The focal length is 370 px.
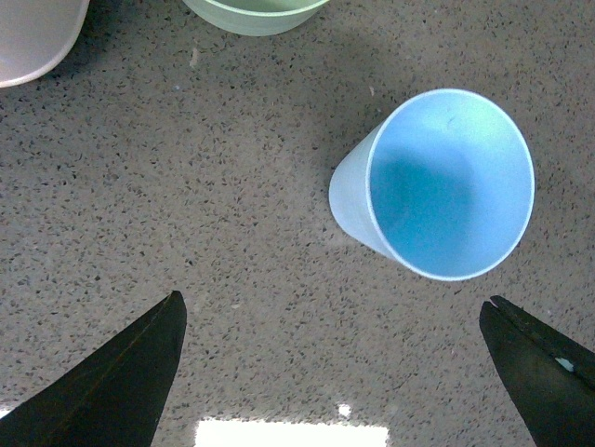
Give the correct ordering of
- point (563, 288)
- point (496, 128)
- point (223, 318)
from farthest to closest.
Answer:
point (563, 288), point (223, 318), point (496, 128)

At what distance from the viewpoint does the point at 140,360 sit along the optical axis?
7.7 centimetres

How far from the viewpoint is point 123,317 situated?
200mm

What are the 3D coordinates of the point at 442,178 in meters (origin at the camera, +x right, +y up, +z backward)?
(0.077, 0.027, -0.195)

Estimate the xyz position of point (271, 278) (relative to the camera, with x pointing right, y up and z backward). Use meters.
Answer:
(-0.015, -0.029, -0.218)

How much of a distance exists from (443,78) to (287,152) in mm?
118

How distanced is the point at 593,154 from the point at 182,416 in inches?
13.10

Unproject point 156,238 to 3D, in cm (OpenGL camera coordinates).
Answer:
(-7.7, -0.6, -20.3)

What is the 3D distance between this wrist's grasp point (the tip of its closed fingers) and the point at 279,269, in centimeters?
11.9

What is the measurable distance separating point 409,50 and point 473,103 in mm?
109

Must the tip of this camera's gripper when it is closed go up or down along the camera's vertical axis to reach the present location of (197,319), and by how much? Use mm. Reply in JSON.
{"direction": "down", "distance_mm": 30}

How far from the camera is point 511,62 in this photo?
0.840 feet

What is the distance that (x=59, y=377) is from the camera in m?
0.193

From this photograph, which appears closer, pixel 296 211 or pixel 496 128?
pixel 496 128

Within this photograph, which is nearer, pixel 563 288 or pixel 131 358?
pixel 131 358

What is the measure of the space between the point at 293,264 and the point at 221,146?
0.079 m

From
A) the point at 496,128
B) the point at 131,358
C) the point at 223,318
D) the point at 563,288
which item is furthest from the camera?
the point at 563,288

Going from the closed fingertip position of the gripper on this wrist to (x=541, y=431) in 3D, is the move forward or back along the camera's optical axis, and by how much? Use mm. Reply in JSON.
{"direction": "back", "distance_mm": 22}

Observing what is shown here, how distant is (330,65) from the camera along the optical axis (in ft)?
0.738

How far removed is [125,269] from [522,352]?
0.185m

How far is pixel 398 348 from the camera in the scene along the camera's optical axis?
23.6cm

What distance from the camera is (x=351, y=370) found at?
22.9cm

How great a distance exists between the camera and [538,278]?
0.259m

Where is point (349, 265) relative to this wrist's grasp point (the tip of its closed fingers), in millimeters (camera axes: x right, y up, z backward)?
(23, -1, -128)

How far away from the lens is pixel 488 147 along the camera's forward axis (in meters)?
0.165

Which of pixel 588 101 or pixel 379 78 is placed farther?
pixel 588 101

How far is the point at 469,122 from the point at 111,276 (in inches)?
7.59
